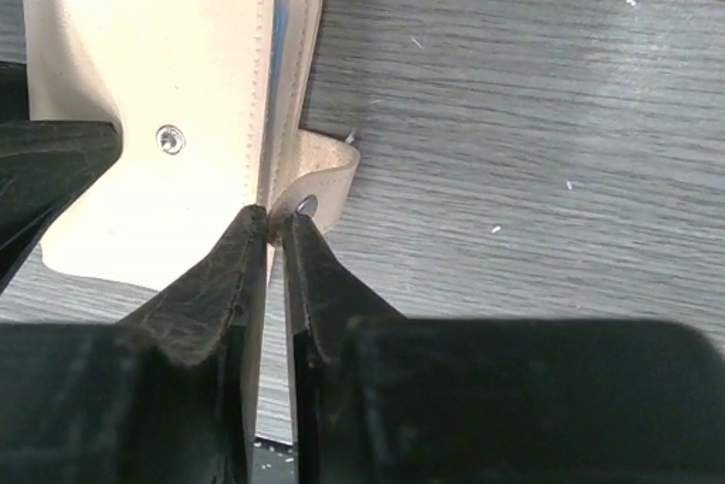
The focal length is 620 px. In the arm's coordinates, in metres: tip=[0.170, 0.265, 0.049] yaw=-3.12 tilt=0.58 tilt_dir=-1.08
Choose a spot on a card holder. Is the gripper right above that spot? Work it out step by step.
Card holder: pixel (146, 20)
Spot straight below the gripper: (288, 205)
Error right in the picture ≈ -0.038 m
Error up in the picture ≈ 0.046 m
Picture right, in the arm's axes = (cos(yaw), sin(yaw)) = (cos(-3.12), sin(-3.12)) = (-1.000, -0.022)
Picture up, in the arm's axes = (-sin(yaw), cos(yaw)) = (0.022, -1.000)
Move = error right × picture right + error up × picture up = -0.038 × (-1.000, -0.022) + 0.046 × (0.022, -1.000) = (0.039, -0.045) m
New position = tip + move = (0.170, 0.265) + (0.039, -0.045) = (0.209, 0.220) m
Length of the move = √(0.039² + (-0.045)²) = 0.060 m
Lined up (within 0.02 m)? 0.060 ≥ 0.02, so no
